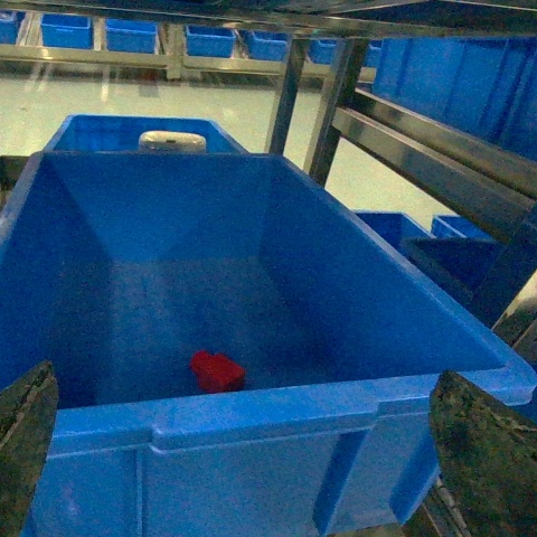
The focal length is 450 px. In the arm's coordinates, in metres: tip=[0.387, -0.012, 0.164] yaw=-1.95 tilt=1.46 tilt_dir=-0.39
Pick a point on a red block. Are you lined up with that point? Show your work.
Red block: pixel (218, 371)
Spot straight below the gripper: below the picture
Offset right in the picture ≈ 0.028 m
Offset up in the picture ≈ 0.245 m
Picture right, in the arm's axes = (cos(yaw), sin(yaw)) = (cos(-1.95), sin(-1.95)) = (-0.370, -0.929)
Picture up, in the arm's axes = (-sin(yaw), cos(yaw)) = (0.929, -0.370)
Move = offset right × picture right + offset up × picture up = 0.028 × (-0.370, -0.929) + 0.245 × (0.929, -0.370) = (0.217, -0.117) m
Target = tip + move = (0.387, -0.012) + (0.217, -0.117) = (0.604, -0.129) m
Length of the move = √(0.217² + (-0.117)²) = 0.247 m
Lined up (within 0.02 m)? 0.247 ≥ 0.02, so no
